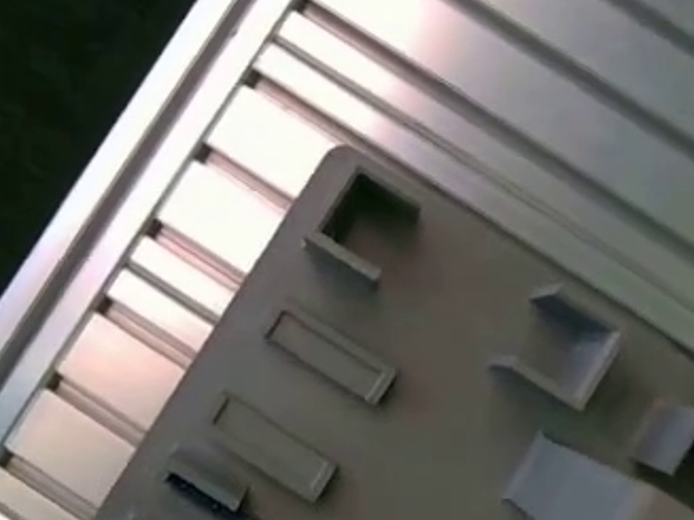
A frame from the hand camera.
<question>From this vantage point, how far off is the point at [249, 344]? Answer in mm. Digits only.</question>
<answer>356</answer>
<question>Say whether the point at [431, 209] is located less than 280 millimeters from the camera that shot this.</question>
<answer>No.</answer>
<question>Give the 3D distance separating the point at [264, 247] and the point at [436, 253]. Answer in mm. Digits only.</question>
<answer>74</answer>
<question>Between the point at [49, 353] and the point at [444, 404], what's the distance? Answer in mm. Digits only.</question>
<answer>172</answer>
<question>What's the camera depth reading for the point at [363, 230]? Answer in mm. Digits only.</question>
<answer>363</answer>
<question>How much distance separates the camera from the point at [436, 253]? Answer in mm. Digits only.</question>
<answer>363</answer>
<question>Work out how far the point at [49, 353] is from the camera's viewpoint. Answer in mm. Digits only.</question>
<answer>361</answer>
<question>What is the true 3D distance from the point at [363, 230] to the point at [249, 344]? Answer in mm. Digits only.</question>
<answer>69</answer>
